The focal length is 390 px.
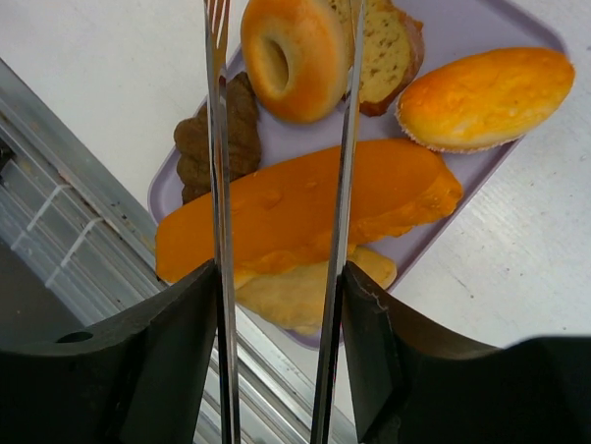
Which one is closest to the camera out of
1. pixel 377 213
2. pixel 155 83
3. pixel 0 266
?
pixel 377 213

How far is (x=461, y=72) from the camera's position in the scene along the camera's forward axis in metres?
0.24

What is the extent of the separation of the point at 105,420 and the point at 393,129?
0.29 m

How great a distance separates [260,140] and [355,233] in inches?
5.07

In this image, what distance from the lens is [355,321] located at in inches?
4.32

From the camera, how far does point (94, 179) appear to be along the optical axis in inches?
15.03

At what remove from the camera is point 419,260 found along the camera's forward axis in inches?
12.48

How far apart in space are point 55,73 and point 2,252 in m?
0.20

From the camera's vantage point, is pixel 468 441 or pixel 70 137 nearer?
pixel 468 441

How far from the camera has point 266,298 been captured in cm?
29.0

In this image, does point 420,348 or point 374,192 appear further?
point 374,192

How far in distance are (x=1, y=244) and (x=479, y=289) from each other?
471 mm

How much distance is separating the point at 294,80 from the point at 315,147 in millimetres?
68

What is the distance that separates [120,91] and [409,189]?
0.912 feet

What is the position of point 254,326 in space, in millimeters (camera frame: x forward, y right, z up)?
(357, -38, -97)

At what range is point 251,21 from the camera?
0.889ft

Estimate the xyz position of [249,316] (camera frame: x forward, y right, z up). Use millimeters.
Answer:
(353, -42, -87)

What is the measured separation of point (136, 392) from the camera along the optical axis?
71 mm

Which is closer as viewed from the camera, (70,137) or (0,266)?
(70,137)

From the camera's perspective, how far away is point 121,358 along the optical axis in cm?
6.5

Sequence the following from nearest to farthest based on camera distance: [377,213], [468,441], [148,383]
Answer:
[468,441]
[148,383]
[377,213]

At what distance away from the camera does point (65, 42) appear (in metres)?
0.36

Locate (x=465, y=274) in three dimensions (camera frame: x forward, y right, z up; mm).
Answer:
(310, 138, -43)
